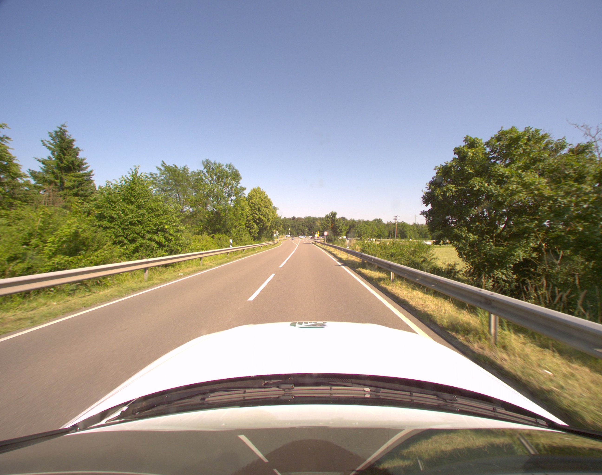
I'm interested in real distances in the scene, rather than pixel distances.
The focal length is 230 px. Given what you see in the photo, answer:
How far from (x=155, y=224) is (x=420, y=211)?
1364 centimetres

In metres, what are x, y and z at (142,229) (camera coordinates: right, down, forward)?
(-8.01, -0.32, 11.12)

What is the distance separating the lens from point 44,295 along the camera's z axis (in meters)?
6.48

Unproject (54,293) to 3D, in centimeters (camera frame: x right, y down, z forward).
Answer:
(-705, 159, 634)

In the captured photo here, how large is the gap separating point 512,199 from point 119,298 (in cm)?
977

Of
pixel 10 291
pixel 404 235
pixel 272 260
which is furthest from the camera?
pixel 404 235

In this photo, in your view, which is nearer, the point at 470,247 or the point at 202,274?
the point at 470,247

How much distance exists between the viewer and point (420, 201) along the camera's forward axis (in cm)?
906

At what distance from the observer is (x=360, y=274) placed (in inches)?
354

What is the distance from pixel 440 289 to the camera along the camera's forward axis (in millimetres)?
4299

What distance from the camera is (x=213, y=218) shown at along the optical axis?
23.9 metres

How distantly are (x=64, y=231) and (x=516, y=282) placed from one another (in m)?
15.5

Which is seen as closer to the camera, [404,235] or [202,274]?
[202,274]

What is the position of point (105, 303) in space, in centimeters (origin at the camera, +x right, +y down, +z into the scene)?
(-480, 160, 540)

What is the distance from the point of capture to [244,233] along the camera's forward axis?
30896mm

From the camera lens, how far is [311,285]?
7.03 m

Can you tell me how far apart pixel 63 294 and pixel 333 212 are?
45419 mm

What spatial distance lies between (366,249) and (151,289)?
20.0 meters

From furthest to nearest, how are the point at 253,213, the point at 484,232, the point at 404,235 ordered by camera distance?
1. the point at 253,213
2. the point at 404,235
3. the point at 484,232

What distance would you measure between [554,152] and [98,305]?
39.4 feet

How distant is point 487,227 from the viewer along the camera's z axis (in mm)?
9033

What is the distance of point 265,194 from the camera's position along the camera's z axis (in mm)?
38934

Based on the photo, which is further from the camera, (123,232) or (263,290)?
(123,232)
